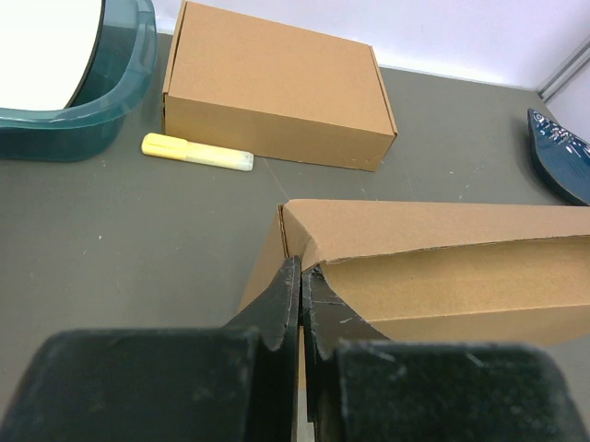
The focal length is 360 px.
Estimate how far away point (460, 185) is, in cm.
50.0
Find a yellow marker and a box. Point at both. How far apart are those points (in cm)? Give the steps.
Yellow marker: pixel (157, 145), depth ≈ 37.5 cm
Box: pixel (265, 87), depth ≈ 39.8 cm
Difference across the image ≈ 13.0 cm
Depth difference = 39.8 - 37.5 = 2.3 cm
Straight-line distance = sqrt(difference across the image^2 + depth difference^2) = sqrt(13.0^2 + 2.3^2) = 13.2 cm
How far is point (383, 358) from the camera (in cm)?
3.2
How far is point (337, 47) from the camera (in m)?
0.483
